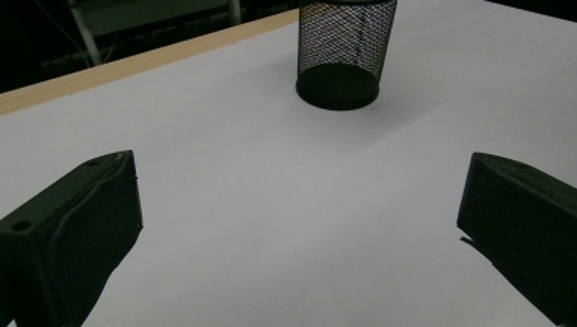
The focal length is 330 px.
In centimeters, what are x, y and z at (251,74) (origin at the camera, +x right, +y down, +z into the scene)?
(-4.1, -9.7, 36.0)

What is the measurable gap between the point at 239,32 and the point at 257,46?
0.324 ft

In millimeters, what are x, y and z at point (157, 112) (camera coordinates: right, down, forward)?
(-125, -48, 308)

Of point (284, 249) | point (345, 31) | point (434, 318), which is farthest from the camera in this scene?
point (345, 31)

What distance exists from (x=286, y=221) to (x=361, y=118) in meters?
0.133

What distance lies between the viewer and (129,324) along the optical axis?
0.552 ft

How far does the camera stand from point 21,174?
247 mm

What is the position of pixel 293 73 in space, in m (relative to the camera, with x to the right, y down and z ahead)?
(0.006, -0.099, 0.363)

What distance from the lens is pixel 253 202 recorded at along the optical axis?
0.230 meters

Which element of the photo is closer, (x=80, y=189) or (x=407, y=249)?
(x=80, y=189)

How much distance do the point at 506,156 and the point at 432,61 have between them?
16.3 centimetres

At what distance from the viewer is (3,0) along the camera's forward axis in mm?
1104

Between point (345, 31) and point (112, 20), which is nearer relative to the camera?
point (345, 31)

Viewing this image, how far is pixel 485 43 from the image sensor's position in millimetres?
416

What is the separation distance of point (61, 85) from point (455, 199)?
1.430 ft

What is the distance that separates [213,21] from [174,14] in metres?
0.421

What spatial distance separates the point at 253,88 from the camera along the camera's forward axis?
1.111 ft

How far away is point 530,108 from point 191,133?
1.032 feet

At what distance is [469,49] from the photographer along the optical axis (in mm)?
403

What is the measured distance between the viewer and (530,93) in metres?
0.331

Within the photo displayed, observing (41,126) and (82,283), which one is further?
(41,126)

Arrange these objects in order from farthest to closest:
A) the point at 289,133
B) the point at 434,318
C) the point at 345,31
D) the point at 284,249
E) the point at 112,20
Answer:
the point at 112,20
the point at 289,133
the point at 345,31
the point at 284,249
the point at 434,318

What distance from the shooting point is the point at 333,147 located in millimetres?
271
